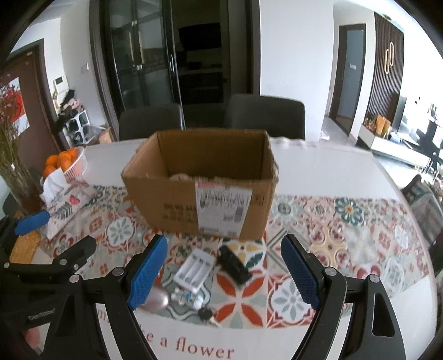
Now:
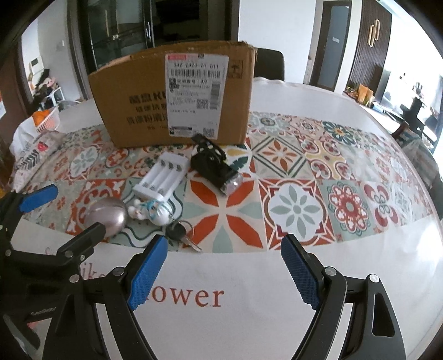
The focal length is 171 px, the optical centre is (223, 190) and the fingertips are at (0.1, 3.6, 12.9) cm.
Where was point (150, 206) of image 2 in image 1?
[188, 298]
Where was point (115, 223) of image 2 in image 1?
[161, 303]
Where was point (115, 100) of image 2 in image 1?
[150, 202]
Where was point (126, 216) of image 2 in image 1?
[169, 300]
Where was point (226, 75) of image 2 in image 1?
[249, 203]
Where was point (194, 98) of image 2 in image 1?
[221, 214]
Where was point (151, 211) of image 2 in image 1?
[189, 302]
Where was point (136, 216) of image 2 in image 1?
[177, 302]
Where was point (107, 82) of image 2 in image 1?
[143, 188]
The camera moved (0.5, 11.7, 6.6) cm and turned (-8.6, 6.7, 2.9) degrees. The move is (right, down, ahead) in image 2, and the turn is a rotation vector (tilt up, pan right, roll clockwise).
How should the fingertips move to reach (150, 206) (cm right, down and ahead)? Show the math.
Match in image 1: (188, 298)
Lens distortion: too large to triangulate
Depth: about 16.7 cm
Right of the camera: about -7.7 cm
Down from the camera: about 1.7 cm
From the fingertips = (right, down, depth) - fingertips = (-7.7, 1.7, 16.7) - (0.1, 3.6, 12.9) = (-7.8, -1.9, 3.8) cm
Between the fingers? no
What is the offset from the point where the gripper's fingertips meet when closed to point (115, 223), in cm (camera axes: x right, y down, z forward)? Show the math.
Match in image 1: (161, 303)
Lens distortion: too large to triangulate
Depth: about 15.8 cm
Right of the camera: about -11.8 cm
Down from the camera: about 3.6 cm
From the fingertips = (right, down, depth) - fingertips = (-11.8, 3.6, 15.8) - (0.1, 3.6, 12.9) = (-11.9, 0.0, 2.9) cm
Between the fingers? no
